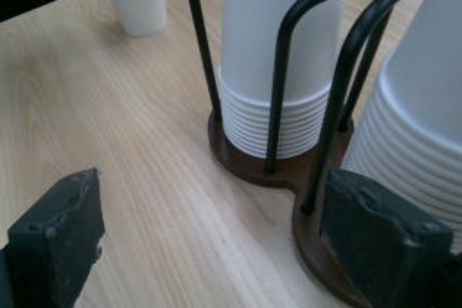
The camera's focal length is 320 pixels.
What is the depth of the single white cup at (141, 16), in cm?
36.8
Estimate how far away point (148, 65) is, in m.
0.337
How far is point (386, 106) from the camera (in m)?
0.113
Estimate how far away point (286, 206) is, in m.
0.213
